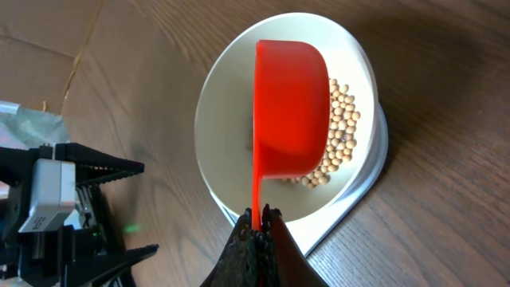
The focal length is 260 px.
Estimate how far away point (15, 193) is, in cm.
18.2
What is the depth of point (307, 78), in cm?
9.3
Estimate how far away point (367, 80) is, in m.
0.159
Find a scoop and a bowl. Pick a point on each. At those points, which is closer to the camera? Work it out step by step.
Scoop: at (291, 87), depth: about 9.0 cm
Bowl: at (224, 116), depth: about 26.8 cm
Compare the depths: 9.0 < 26.8
Closer to the camera: scoop
